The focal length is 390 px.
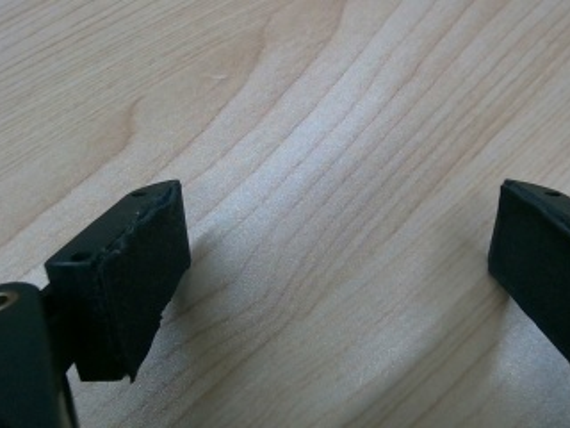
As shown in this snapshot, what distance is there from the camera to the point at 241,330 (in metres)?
0.10

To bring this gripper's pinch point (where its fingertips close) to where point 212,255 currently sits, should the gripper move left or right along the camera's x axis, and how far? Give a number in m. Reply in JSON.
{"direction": "left", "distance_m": 0.037}

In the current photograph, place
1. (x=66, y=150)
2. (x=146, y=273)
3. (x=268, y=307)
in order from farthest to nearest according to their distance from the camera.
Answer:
(x=66, y=150) > (x=268, y=307) > (x=146, y=273)

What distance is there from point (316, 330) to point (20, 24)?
14.7 centimetres

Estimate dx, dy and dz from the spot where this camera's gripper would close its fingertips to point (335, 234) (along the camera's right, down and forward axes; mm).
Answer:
(-4, 4, -6)

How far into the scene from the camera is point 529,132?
4.44 inches

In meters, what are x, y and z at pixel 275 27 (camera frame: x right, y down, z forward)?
(-0.003, -0.065, 0.136)

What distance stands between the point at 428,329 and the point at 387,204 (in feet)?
0.11

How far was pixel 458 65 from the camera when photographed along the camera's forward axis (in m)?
0.12

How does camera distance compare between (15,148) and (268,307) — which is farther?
(15,148)

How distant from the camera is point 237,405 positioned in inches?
3.58

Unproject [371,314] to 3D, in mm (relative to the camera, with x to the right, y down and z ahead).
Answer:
(22, 25, 96)

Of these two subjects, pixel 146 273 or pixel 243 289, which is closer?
pixel 146 273

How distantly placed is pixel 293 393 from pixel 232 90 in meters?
0.09

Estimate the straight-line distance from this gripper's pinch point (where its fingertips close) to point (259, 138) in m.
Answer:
0.04

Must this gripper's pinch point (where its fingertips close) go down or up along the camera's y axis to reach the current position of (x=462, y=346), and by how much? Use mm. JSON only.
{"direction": "down", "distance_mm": 31}

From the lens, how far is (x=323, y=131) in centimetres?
11.7

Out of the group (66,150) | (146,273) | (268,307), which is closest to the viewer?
(146,273)

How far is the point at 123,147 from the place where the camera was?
11.9 cm

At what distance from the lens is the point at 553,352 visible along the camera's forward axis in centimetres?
8.9

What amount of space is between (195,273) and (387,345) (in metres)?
0.05

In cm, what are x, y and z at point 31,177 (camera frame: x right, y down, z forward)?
(-7.3, -1.1, 11.7)

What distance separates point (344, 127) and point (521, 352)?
77mm

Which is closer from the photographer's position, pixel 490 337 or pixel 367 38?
pixel 490 337

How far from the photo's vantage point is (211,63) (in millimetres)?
131

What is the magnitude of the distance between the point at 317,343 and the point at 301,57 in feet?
0.30

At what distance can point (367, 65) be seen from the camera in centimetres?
12.7
